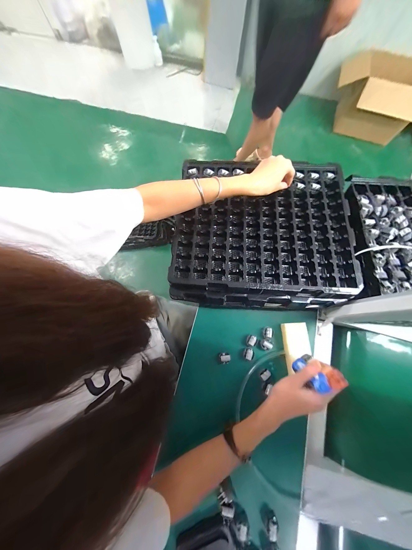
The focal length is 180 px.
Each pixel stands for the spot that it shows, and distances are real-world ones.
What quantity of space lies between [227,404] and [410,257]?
1.694 ft

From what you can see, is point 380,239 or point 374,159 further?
point 374,159

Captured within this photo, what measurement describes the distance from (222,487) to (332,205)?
66.4 centimetres

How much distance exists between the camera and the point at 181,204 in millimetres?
365

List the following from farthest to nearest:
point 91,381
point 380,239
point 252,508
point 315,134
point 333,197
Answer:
point 315,134
point 333,197
point 380,239
point 252,508
point 91,381

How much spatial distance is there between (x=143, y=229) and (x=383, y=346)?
124.5 cm

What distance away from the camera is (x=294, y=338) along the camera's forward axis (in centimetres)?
42.4

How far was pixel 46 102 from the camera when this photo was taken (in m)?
1.716

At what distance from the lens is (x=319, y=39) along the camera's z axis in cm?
73.1

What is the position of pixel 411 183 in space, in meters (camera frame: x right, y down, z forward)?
(0.530, -0.234, 0.471)

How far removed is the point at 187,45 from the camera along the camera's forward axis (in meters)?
1.724

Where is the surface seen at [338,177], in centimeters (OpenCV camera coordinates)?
(34.1, -24.9, 47.1)

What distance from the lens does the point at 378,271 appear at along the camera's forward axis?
0.403 metres

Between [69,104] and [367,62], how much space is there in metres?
2.444

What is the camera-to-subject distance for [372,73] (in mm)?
1330

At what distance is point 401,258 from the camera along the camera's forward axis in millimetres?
411

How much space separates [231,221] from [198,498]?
52.8 centimetres

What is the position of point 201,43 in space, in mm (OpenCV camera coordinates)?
(-45, -2153, 1704)

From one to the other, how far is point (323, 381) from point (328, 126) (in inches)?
93.93

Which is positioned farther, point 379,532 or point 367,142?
point 367,142

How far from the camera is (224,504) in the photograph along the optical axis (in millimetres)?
349

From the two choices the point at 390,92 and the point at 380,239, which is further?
the point at 390,92

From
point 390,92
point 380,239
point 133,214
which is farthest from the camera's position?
point 390,92
